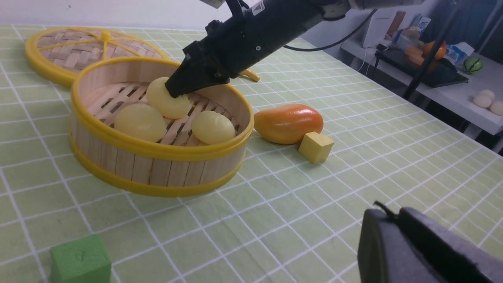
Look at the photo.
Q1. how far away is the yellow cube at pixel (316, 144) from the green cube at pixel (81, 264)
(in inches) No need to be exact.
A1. ~14 inches

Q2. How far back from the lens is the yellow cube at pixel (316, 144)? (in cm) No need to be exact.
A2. ~53 centimeters

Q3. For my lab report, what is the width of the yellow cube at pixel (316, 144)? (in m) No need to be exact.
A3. ~0.05 meters

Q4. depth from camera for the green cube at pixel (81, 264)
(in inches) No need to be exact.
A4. ~10 inches

